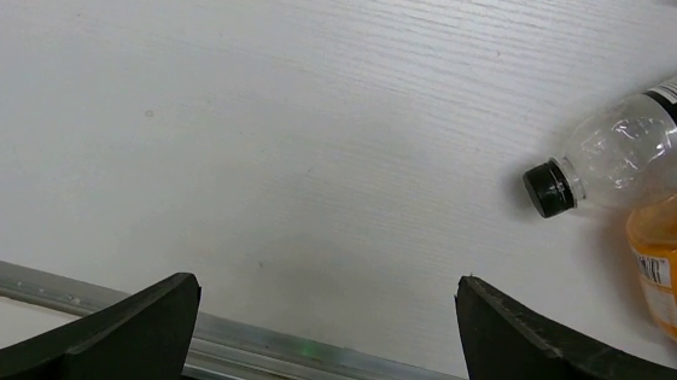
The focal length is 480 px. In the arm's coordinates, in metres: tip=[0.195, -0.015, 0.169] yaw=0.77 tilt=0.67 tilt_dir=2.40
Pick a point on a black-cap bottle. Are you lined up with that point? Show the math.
Black-cap bottle: at (641, 150)
Going straight down, the gripper lands at: (347, 205)
Error right in the picture ~ 0.151 m
Error up in the picture ~ 0.039 m
Picture right, in the arm's axes = (cos(yaw), sin(yaw)) = (cos(0.77), sin(0.77)) = (0.718, 0.696)
Picture up, in the arm's axes = (-sin(yaw), cos(yaw)) = (-0.696, 0.718)
Move = error right * picture right + error up * picture up = 0.151 * (0.718, 0.696) + 0.039 * (-0.696, 0.718) = (0.081, 0.133) m
Goal = tip + move = (0.195, -0.015) + (0.081, 0.133) = (0.276, 0.118) m
Distance to move = sqrt(0.081**2 + 0.133**2) = 0.156 m
Lined up (within 0.02 m)? 0.156 >= 0.02, so no
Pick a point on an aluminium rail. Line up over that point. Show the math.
Aluminium rail: at (327, 361)
Going straight down, the gripper lands at: (347, 205)
Error right in the picture ~ -0.014 m
Error up in the picture ~ -0.115 m
Picture right, in the arm's axes = (cos(yaw), sin(yaw)) = (cos(0.77), sin(0.77)) = (0.718, 0.696)
Picture up, in the arm's axes = (-sin(yaw), cos(yaw)) = (-0.696, 0.718)
Move = error right * picture right + error up * picture up = -0.014 * (0.718, 0.696) + (-0.115) * (-0.696, 0.718) = (0.070, -0.092) m
Goal = tip + move = (0.195, -0.015) + (0.070, -0.092) = (0.265, -0.107) m
Distance to move = sqrt(0.070**2 + (-0.092)**2) = 0.116 m
Lined up to begin with (within 0.02 m)? 0.116 >= 0.02, so no
